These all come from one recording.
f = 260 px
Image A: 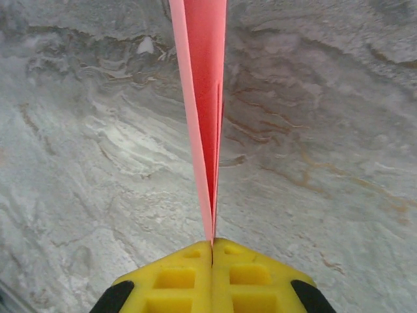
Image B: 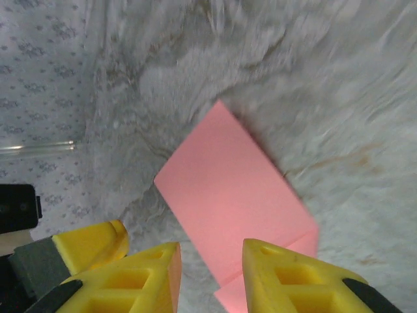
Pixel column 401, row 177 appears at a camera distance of 4.2 inches.
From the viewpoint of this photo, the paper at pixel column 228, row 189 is 6.9 inches away.
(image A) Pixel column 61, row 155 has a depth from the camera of 11.3 inches.
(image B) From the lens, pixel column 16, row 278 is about 7.2 inches away.
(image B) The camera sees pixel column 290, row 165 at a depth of 6.0 inches.
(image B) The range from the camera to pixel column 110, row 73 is 16.8 inches.
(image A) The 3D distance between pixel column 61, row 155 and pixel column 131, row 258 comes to 6.0 inches.
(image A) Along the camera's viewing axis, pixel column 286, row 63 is 7.0 inches out.
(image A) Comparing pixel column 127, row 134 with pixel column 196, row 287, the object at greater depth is pixel column 127, row 134.
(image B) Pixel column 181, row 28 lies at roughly 8.9 inches from the camera.
